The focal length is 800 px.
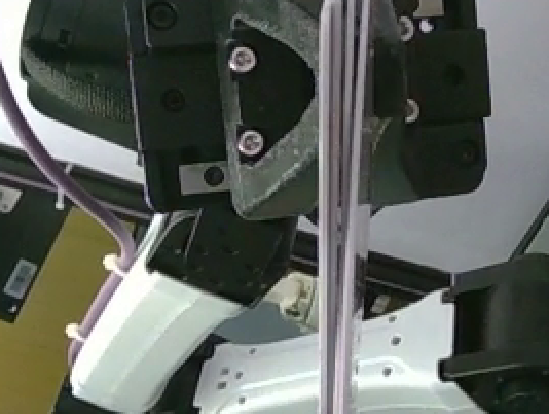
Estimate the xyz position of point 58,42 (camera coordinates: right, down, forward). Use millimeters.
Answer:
(-77, -59, 289)

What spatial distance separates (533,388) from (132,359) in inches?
8.79

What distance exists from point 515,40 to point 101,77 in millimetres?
462

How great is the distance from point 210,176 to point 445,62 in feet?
0.25

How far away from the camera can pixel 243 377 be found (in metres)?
0.52

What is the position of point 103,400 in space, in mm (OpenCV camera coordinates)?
(-106, 121, 512)

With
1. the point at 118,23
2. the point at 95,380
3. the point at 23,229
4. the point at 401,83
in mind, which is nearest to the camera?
the point at 401,83

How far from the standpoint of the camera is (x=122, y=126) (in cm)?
32.2

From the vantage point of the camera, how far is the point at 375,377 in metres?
0.46

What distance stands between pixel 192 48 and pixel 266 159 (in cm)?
4.3

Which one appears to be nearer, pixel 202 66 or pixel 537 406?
pixel 202 66

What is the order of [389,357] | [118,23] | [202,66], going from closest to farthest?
[202,66] → [118,23] → [389,357]

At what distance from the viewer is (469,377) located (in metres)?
0.42

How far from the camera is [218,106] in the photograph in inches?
9.28

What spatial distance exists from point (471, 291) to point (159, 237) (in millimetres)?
181

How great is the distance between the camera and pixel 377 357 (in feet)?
1.52

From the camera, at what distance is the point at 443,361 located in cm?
43.3

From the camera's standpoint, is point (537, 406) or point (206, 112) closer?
point (206, 112)

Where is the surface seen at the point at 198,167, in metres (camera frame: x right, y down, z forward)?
(-0.022, -0.012, 0.236)

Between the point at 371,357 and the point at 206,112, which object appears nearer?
the point at 206,112

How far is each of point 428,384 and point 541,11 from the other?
1.159ft

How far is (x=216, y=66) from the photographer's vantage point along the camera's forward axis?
0.756ft

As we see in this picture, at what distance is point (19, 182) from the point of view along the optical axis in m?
0.81
